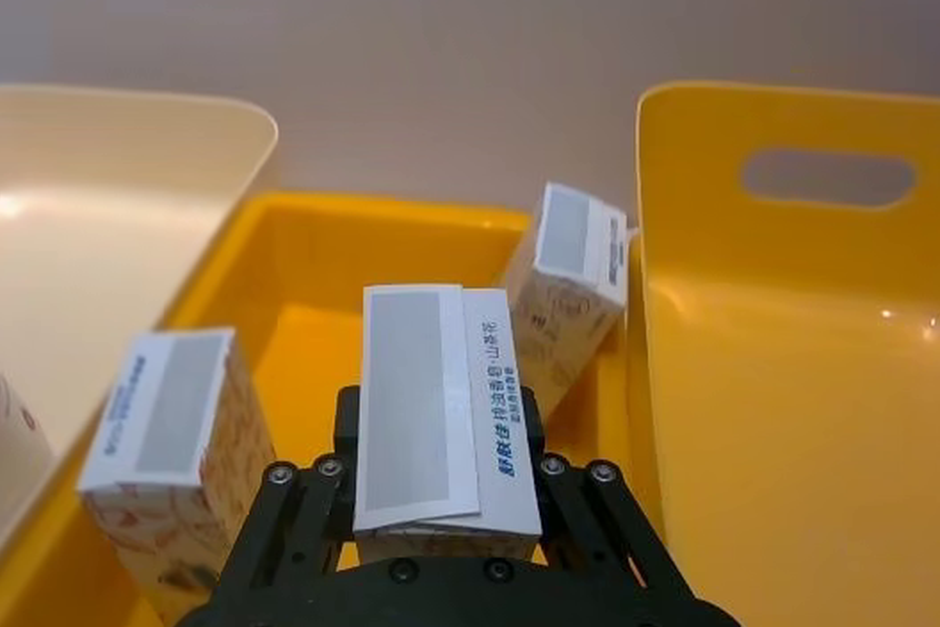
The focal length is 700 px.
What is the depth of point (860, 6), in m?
0.34
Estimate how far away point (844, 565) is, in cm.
27.8
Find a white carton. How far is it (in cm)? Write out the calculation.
Pixel: (180, 455)
Edge pixels: (128, 569), (233, 333)
Size in pixels = sqrt((233 - 128)^2 + (569 - 333)^2) = 258 px
Actual size: about 7.7 cm
Distance = focal length * actual size / size in pixels = 700 * 7.7 / 258 = 20.9 cm
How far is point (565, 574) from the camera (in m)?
0.11
